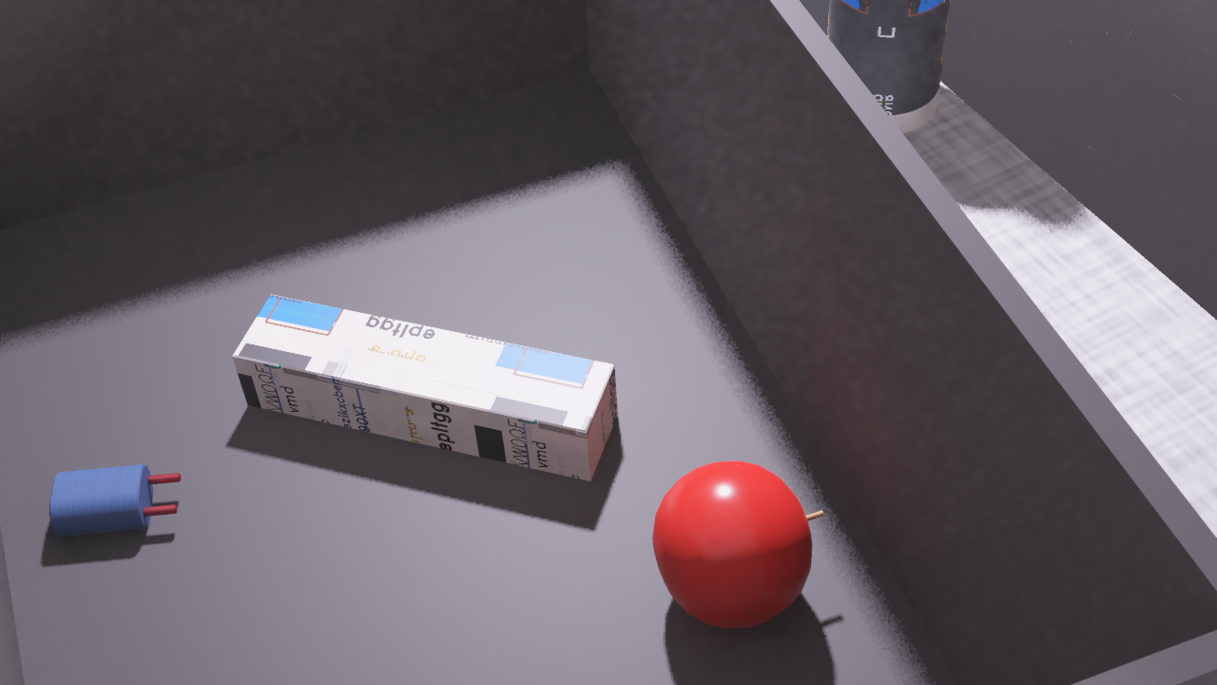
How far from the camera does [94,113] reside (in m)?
0.908

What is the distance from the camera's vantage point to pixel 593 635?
0.739 meters

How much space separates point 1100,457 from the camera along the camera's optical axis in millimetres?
529

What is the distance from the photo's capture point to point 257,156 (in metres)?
0.967

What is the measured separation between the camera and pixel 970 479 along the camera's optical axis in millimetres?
635

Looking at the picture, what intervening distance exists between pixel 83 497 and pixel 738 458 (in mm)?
309

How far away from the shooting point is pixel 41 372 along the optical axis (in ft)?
2.829

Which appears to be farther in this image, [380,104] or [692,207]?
[380,104]

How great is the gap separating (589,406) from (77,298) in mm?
307

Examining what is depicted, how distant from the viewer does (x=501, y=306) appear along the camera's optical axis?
0.878 meters

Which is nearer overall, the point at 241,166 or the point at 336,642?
the point at 336,642

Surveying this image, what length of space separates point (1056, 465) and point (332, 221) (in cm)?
49.1

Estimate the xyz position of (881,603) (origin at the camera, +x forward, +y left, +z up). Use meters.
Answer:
(0.743, -0.122, -0.116)

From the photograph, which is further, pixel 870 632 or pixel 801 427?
pixel 801 427

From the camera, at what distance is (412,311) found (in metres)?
0.879

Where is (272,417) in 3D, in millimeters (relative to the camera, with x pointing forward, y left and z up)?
(834, 168, -37)

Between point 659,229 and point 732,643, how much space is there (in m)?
0.266
